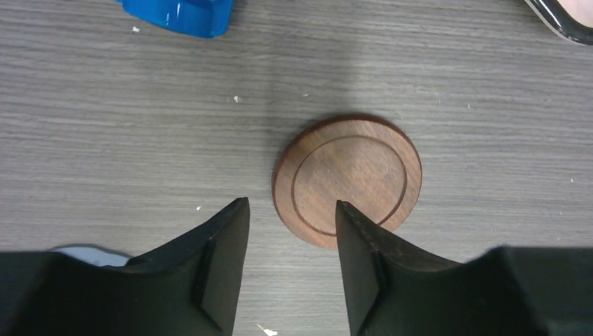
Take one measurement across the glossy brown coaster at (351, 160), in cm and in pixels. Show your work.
Actual span ≈ 8.8 cm
Opposite edges: (274, 201), (418, 156)
Span in pixels = √((418 − 274)² + (201 − 156)²) = 151 px
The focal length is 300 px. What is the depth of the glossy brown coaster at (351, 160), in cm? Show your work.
Depth = focal length × actual span / span in pixels = 300 × 8.8 / 151 = 17.5 cm
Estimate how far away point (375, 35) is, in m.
0.15
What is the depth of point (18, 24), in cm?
13.8
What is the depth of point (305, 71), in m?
0.15
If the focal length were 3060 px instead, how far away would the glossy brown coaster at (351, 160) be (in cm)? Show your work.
Depth = focal length × actual span / span in pixels = 3060 × 8.8 / 151 = 178.3 cm
